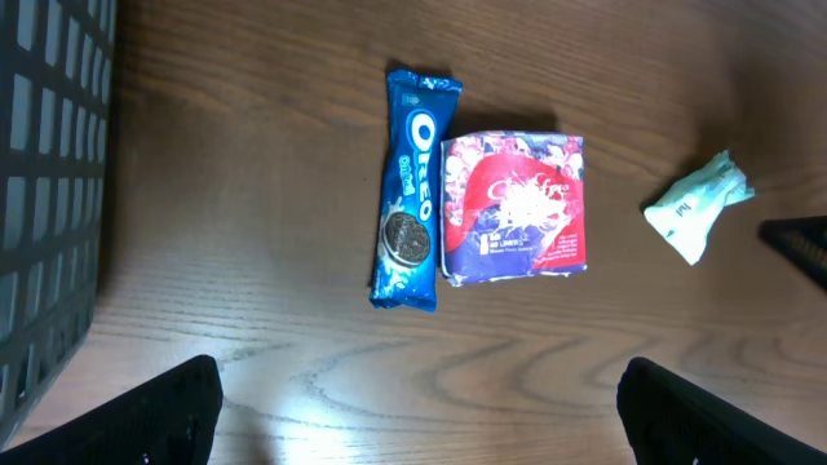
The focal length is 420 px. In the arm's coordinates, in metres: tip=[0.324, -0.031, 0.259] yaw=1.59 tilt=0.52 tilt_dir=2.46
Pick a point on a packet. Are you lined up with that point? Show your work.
Packet: pixel (423, 96)
Going straight down, the gripper lands at: (303, 252)
Offset right in the picture: about 0.091 m
Offset up in the picture: about 0.128 m
Picture right, in the arm's axes = (cos(yaw), sin(yaw)) = (cos(1.59), sin(1.59)) = (-0.019, 1.000)
Picture up, in the arm's axes = (-sin(yaw), cos(yaw)) = (-1.000, -0.019)
Move = offset right * picture right + offset up * picture up = 0.091 * (-0.019, 1.000) + 0.128 * (-1.000, -0.019) = (-0.130, 0.089) m
New position = tip + move = (0.324, -0.031) + (-0.130, 0.089) = (0.194, 0.058) m
Distance to move = sqrt((-0.130)^2 + 0.089^2) = 0.158 m
Lined up (within 0.02 m)? 0.158 >= 0.02, so no
